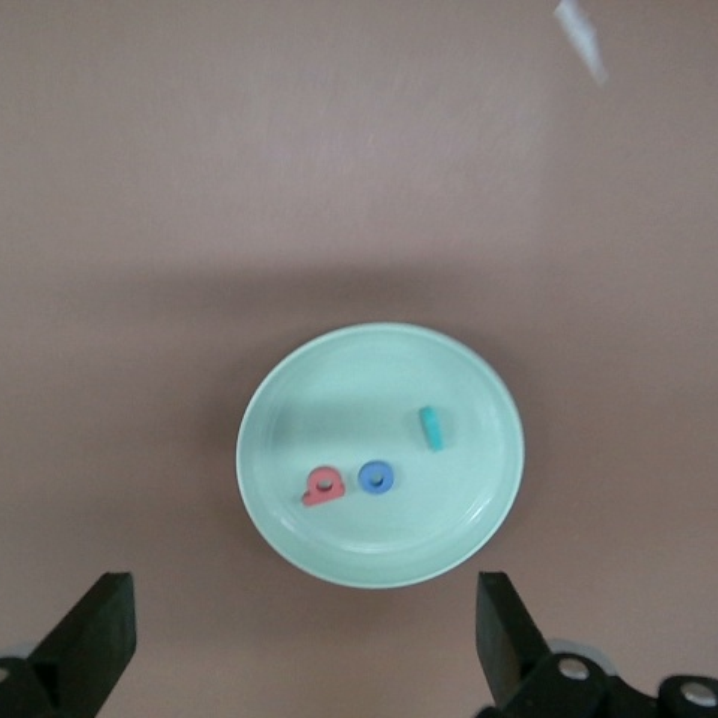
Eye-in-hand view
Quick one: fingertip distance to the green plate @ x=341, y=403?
Close to 0.248 m.

